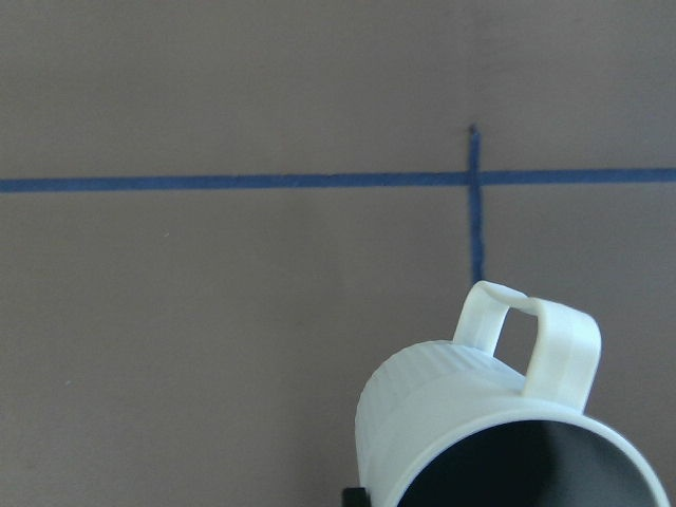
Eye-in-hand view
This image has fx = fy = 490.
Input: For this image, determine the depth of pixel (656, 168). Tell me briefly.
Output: It's roughly 34.7 cm from the lens.
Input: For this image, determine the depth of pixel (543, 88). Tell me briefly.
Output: It's roughly 34.7 cm from the lens.
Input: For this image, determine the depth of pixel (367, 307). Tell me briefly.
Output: It's roughly 34.8 cm from the lens.
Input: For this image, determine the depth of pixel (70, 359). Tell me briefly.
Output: It's roughly 35.0 cm from the lens.
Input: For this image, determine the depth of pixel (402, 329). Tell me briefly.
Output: It's roughly 34.8 cm from the lens.
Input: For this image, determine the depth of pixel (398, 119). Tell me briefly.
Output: It's roughly 34.7 cm from the lens.
